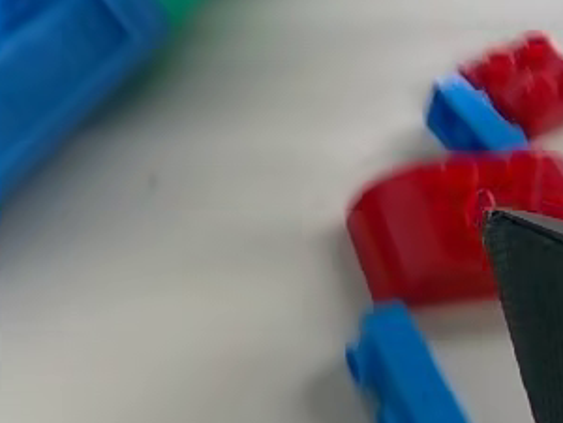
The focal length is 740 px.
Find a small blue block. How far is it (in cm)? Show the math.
Position in the image: (464, 119)
Edges: (448, 148), (491, 106)
Size in the image = √((491 − 448)² + (148 − 106)²) = 60 px
Real size ≈ 1.7 cm
Distance = focal length × real size ÷ size in the image = 740 × 1.7 ÷ 60 = 21.0 cm
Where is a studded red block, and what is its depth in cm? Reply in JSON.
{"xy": [539, 87], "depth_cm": 21.4}
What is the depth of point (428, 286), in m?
0.171
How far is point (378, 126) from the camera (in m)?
0.221
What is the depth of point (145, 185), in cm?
21.2
